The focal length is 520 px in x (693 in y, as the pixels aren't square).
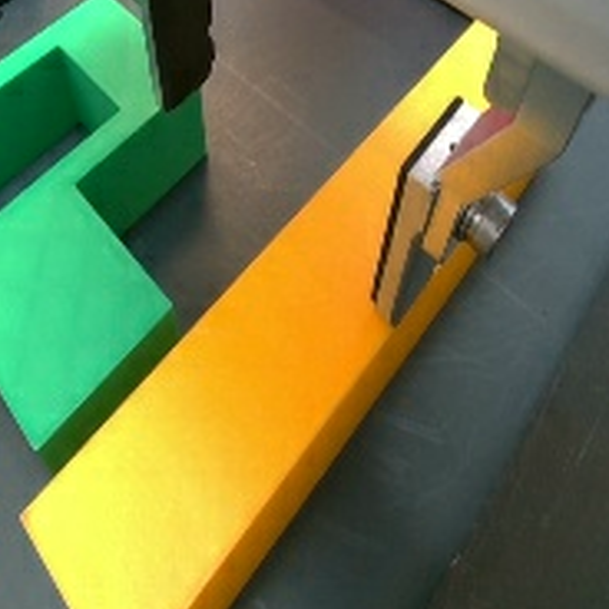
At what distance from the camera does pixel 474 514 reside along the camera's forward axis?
6.06 inches

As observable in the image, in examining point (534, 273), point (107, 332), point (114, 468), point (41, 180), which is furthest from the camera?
point (534, 273)

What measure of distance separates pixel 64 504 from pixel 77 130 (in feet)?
0.46

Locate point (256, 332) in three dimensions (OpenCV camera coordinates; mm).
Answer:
(-12, 5, 131)

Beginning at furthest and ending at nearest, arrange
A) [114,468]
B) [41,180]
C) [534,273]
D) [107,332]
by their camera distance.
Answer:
[534,273] → [41,180] → [107,332] → [114,468]

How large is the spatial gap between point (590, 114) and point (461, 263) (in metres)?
0.10

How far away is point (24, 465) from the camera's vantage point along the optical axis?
0.491 ft

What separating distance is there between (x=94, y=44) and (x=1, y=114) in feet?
0.13

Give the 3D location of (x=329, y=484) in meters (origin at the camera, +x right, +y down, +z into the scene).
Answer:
(0.007, 0.040, 0.154)

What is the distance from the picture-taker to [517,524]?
0.14 meters

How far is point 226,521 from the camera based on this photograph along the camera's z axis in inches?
4.39

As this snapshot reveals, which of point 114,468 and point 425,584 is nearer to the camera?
point 114,468

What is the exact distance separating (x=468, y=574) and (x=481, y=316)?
0.229 ft

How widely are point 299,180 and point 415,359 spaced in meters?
0.07

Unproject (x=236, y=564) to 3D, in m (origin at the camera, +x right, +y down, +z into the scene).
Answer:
(-0.016, 0.045, 0.120)

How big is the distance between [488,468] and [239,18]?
0.607 ft

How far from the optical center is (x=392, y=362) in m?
0.16

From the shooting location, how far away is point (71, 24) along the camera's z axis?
0.19m

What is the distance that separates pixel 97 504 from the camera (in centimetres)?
11.1

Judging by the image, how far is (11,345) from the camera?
0.13 meters

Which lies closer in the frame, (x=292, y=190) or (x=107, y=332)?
(x=107, y=332)

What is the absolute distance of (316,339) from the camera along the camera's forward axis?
0.431 feet

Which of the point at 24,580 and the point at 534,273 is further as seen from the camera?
the point at 534,273
